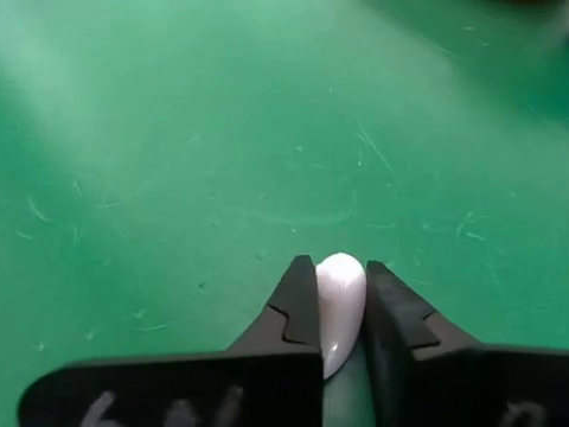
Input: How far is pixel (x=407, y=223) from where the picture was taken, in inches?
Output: 4.6in
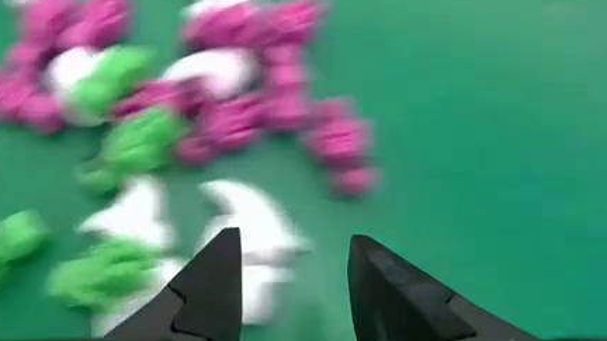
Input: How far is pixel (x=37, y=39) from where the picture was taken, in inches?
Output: 6.3in
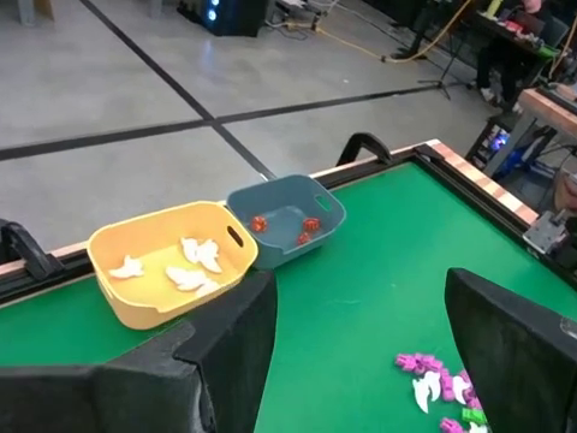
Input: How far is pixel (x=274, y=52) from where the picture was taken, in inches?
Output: 116.8in
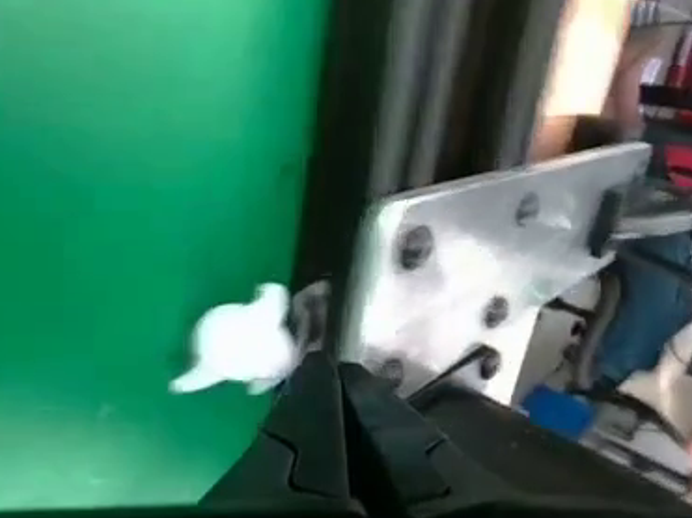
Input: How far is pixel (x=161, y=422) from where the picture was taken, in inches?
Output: 4.7in
